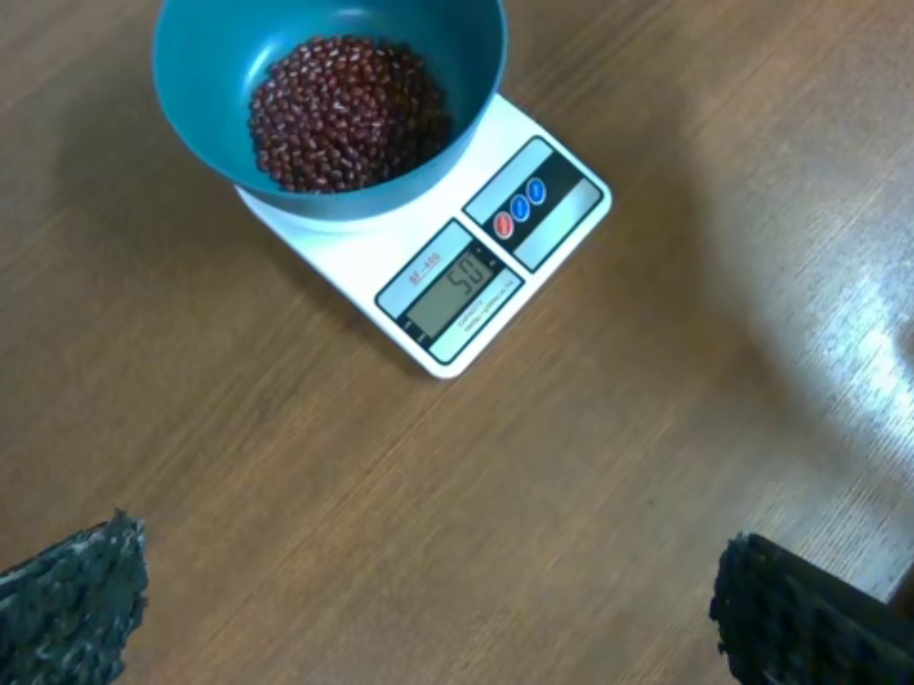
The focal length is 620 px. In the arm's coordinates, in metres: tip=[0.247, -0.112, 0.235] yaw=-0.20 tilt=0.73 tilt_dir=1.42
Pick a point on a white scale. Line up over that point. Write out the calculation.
White scale: pixel (442, 265)
Spot straight below the gripper: (455, 531)
Offset right in the picture ≈ -0.009 m
Offset up in the picture ≈ 0.144 m
Picture right, in the arm's axes = (cos(yaw), sin(yaw)) = (cos(-0.20), sin(-0.20)) = (0.980, -0.199)
Picture up, in the arm's axes = (-sin(yaw), cos(yaw)) = (0.199, 0.980)
Move = offset right × picture right + offset up × picture up = -0.009 × (0.980, -0.199) + 0.144 × (0.199, 0.980) = (0.020, 0.143) m
Target = tip + move = (0.247, -0.112) + (0.020, 0.143) = (0.267, 0.031) m
Length of the move = √(0.020² + 0.143²) = 0.144 m
Lined up before the move (within 0.02 m)? 0.144 ≥ 0.02, so no
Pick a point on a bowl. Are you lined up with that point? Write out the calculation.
Bowl: pixel (221, 39)
Spot straight below the gripper: (455, 531)
Offset right in the picture ≈ -0.127 m
Offset up in the picture ≈ 0.253 m
Picture right, in the arm's axes = (cos(yaw), sin(yaw)) = (cos(-0.20), sin(-0.20)) = (0.980, -0.199)
Picture up, in the arm's axes = (-sin(yaw), cos(yaw)) = (0.199, 0.980)
Move = offset right × picture right + offset up × picture up = -0.127 × (0.980, -0.199) + 0.253 × (0.199, 0.980) = (-0.074, 0.273) m
Target = tip + move = (0.247, -0.112) + (-0.074, 0.273) = (0.173, 0.161) m
Length of the move = √((-0.074)² + 0.273²) = 0.283 m
Lined up (within 0.02 m)? 0.283 ≥ 0.02, so no
